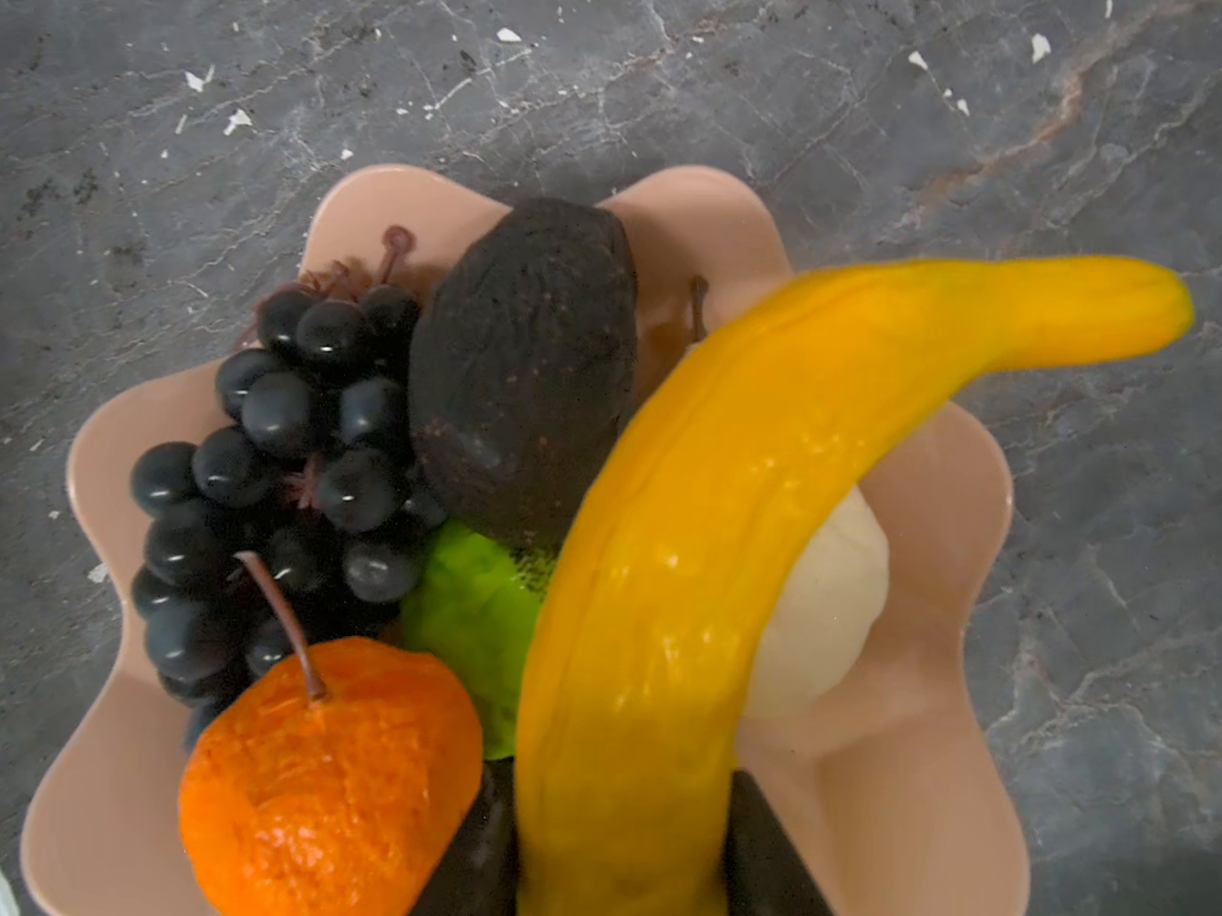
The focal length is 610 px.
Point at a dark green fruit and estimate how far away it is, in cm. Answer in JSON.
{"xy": [527, 337], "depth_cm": 12.5}
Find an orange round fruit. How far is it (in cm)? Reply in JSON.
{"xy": [331, 789], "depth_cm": 10.6}
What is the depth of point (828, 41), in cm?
24.2
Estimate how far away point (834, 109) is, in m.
0.24
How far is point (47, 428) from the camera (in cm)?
23.3
